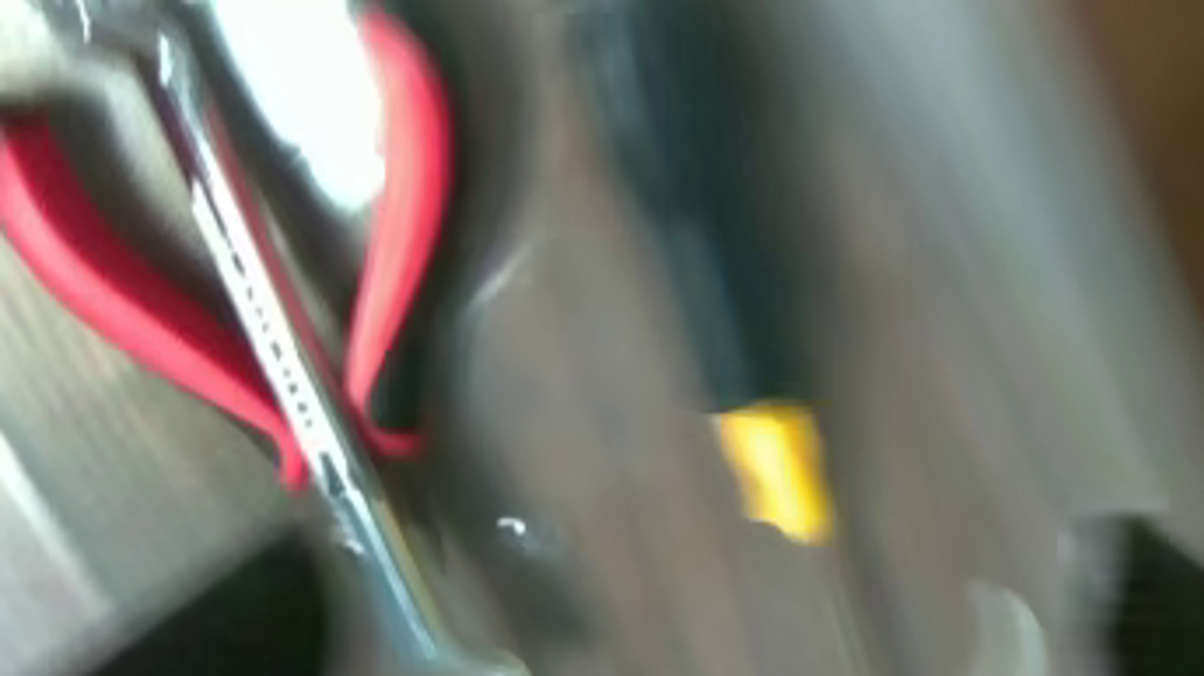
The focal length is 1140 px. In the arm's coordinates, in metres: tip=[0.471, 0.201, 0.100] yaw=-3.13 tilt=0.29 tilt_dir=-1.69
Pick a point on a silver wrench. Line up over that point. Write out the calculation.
Silver wrench: pixel (110, 19)
Where the gripper would land: (691, 313)
Error right in the image: about -0.098 m
Error up in the image: about 0.050 m
Image right, in the arm's axes = (cos(yaw), sin(yaw)) = (cos(-3.13), sin(-3.13)) = (-1.000, -0.012)
Image up, in the arm's axes = (-sin(yaw), cos(yaw)) = (0.012, -1.000)
Move = error right * image right + error up * image up = -0.098 * (-1.000, -0.012) + 0.050 * (0.012, -1.000) = (0.099, -0.049) m
Target = tip + move = (0.471, 0.201) + (0.099, -0.049) = (0.570, 0.152) m
Distance to move = sqrt(0.099^2 + (-0.049)^2) = 0.110 m
Lined up before the move (within 0.02 m)? 0.110 >= 0.02, so no
